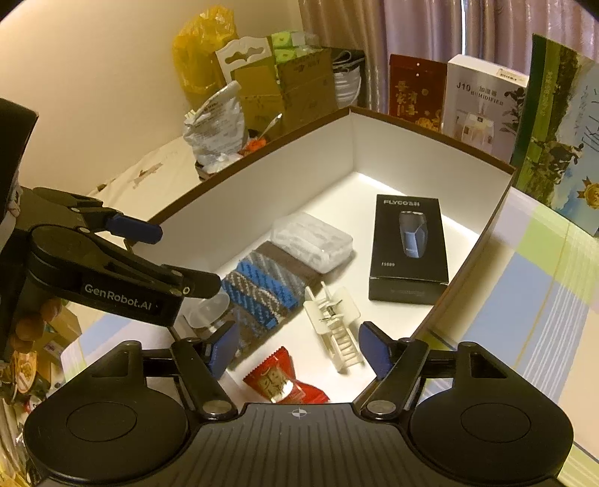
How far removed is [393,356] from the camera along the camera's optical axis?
0.305ft

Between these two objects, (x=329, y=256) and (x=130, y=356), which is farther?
(x=329, y=256)

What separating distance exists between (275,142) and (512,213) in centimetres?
35.2

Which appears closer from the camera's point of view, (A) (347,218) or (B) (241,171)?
(B) (241,171)

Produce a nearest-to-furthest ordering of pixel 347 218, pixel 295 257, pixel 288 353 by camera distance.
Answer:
1. pixel 288 353
2. pixel 295 257
3. pixel 347 218

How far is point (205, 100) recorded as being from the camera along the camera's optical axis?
3.985ft

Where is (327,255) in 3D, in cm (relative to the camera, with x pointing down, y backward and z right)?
(-0.3, -29.8, 3.1)

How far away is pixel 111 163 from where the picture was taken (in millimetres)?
1198

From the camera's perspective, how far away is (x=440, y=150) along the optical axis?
0.933 feet

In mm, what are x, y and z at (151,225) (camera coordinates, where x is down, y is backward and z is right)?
(-29, -227, -132)

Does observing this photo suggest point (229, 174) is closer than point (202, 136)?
Yes

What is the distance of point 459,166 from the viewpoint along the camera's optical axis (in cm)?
27.7

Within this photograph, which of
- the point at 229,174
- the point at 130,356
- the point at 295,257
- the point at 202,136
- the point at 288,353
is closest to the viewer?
the point at 130,356

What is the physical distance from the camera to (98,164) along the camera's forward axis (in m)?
1.15

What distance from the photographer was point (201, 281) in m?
0.17

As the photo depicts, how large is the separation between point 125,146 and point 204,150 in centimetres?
64.9

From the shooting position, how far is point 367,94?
52.49 inches

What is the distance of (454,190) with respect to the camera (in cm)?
30.3

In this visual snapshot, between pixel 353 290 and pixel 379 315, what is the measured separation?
0.04 metres

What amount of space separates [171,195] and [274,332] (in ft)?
3.04

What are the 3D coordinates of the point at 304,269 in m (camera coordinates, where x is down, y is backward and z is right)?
(0.012, -0.295, 0.006)

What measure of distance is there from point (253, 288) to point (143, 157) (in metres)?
1.45

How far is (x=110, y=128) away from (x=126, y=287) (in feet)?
4.90
